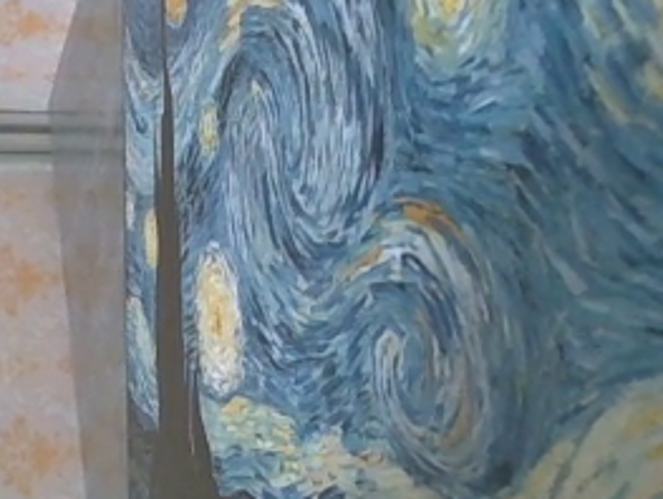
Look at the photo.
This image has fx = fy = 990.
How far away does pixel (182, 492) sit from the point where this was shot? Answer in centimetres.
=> 16.4 cm
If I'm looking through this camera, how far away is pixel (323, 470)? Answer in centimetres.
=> 11.6 cm
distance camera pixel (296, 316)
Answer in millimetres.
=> 121 mm
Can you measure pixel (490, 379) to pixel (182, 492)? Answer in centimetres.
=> 9.1 cm
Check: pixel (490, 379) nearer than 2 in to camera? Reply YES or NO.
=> NO
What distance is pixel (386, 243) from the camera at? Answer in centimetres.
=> 10.2 cm
